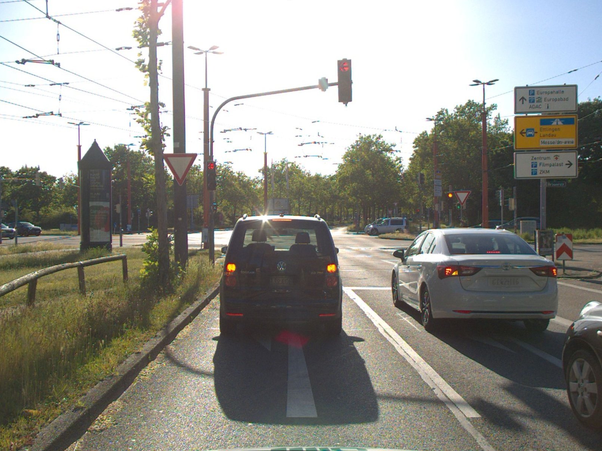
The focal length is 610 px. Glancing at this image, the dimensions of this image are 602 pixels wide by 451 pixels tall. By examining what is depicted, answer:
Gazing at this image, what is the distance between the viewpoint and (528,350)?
7525mm

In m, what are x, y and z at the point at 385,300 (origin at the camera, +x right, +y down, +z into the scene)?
(1.71, 1.46, 12.46)

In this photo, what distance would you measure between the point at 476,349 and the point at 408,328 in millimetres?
1529

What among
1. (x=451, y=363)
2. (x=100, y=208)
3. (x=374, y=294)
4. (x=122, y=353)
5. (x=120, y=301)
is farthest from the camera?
(x=100, y=208)

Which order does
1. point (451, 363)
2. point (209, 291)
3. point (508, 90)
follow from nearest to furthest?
point (451, 363)
point (209, 291)
point (508, 90)

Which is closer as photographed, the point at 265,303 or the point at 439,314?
the point at 265,303

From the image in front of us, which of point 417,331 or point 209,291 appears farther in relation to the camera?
point 209,291

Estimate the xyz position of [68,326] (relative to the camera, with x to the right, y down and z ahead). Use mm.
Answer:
(-2841, 1174, 7361)

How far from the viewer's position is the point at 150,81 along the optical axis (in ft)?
39.9

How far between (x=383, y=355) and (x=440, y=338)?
1443mm

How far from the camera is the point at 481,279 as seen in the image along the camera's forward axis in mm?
8271

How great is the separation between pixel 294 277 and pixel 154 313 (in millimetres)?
2197

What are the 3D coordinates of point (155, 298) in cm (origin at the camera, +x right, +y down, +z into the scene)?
(-230, 110, 956)

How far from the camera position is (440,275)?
339 inches

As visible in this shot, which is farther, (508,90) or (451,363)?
(508,90)

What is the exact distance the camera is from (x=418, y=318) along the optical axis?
10.1m

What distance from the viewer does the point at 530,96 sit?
22.5 meters

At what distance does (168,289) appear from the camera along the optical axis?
38.4ft

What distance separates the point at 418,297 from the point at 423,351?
2.75 metres

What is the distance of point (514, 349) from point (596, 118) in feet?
216

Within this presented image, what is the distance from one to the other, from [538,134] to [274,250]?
1609 centimetres

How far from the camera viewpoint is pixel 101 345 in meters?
6.69

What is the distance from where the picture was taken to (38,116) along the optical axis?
21.8m
